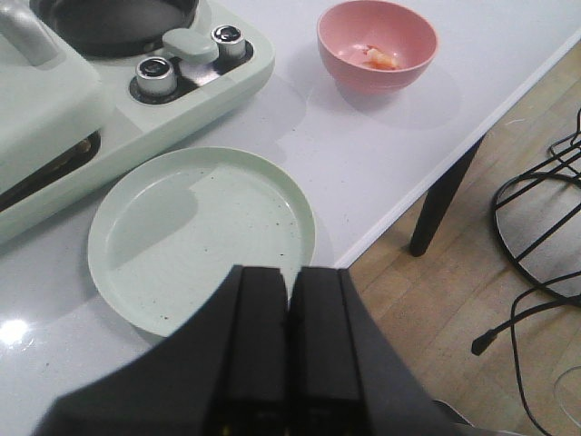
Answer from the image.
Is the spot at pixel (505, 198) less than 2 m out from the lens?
yep
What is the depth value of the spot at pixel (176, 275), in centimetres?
36.2 cm
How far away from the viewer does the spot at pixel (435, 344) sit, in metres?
1.167 m
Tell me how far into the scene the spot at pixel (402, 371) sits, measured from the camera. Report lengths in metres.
0.076 m
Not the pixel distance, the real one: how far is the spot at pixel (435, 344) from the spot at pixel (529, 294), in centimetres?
33.5 cm
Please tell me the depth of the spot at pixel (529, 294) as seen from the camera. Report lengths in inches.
50.0 in
